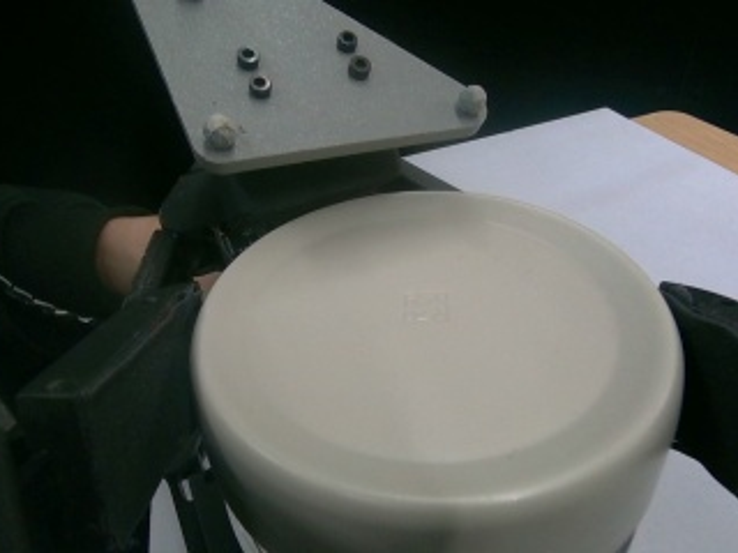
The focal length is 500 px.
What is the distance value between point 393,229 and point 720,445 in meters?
0.064

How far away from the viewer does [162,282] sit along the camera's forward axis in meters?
0.129

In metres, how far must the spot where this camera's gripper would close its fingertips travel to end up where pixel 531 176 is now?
0.403

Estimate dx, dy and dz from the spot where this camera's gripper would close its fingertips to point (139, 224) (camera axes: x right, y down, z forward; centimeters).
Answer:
(-11.7, -3.2, 12.0)

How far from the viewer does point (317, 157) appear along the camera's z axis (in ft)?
0.315

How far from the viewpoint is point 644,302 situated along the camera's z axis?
0.080m

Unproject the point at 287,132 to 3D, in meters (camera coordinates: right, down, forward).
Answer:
(-0.015, -0.027, 0.093)

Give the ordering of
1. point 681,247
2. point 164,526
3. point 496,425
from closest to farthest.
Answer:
point 496,425 < point 164,526 < point 681,247

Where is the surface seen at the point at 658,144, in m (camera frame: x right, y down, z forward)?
(0.291, -0.133, 0.494)

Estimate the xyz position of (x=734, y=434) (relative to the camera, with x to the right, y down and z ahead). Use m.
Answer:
(0.053, 0.023, 0.071)

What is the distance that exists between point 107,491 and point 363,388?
3.5 cm

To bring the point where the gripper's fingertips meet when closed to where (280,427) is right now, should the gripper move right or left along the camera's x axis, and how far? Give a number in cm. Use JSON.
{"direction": "left", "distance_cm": 2.3}

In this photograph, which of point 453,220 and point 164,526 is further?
point 164,526

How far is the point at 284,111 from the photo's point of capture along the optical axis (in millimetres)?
95

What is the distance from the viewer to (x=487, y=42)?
2.561 ft

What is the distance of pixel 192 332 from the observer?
8.5 centimetres

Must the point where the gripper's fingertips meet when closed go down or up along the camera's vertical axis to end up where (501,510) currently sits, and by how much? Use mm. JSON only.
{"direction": "down", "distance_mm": 19}

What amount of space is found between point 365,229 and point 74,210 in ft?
0.671

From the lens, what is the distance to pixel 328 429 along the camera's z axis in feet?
0.218

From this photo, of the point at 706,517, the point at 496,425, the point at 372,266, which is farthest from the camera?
the point at 706,517

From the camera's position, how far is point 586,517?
0.061 m

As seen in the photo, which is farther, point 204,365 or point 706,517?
point 706,517

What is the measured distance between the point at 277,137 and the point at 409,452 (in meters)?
0.060

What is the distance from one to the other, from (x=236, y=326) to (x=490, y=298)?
0.042 meters

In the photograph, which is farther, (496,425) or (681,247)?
(681,247)

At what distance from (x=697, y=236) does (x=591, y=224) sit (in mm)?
77

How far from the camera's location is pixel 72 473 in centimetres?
6.0
